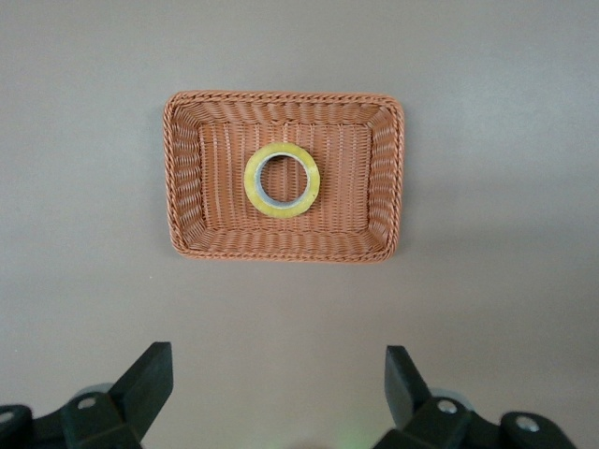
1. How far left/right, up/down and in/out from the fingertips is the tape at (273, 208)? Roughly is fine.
3 centimetres left, 6 centimetres up, 39 centimetres forward
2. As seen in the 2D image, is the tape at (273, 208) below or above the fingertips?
above
